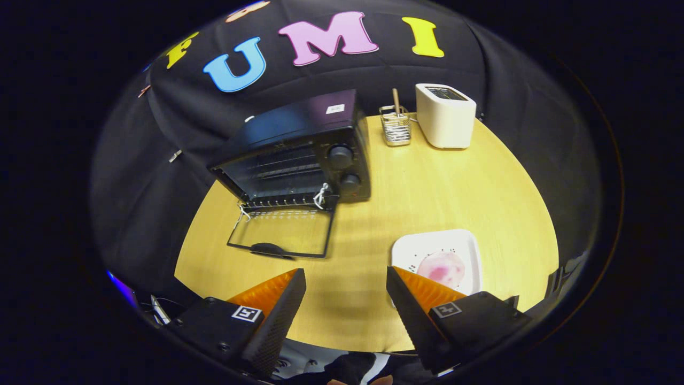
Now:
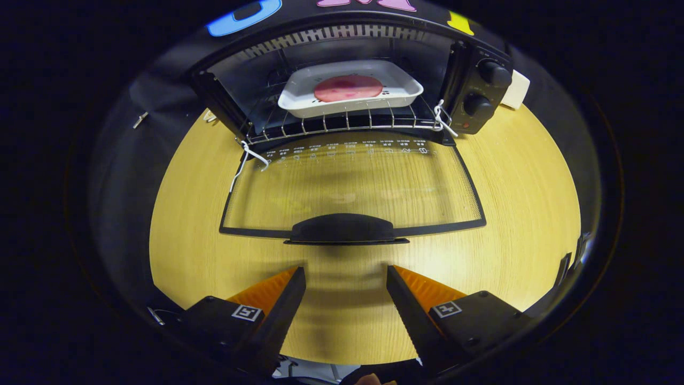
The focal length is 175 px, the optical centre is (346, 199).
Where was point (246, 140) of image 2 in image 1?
[242, 205]
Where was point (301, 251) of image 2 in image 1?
[259, 259]
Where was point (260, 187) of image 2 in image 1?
[250, 228]
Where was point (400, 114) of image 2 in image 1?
[309, 196]
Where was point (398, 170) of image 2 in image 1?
[309, 225]
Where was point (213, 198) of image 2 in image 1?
[228, 230]
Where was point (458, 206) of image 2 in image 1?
[337, 246]
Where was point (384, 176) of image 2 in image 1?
[301, 227]
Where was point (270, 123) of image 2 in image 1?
[258, 192]
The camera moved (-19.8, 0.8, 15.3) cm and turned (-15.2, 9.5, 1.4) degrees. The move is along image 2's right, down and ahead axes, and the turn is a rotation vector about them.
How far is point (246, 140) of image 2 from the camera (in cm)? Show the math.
Same point in image 1: (242, 205)
Lens distortion: too large to triangulate
Depth by eye ~ 17.9 cm
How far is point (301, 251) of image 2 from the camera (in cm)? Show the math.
Same point in image 1: (259, 259)
Lens distortion: too large to triangulate
Depth by eye ~ 17.3 cm
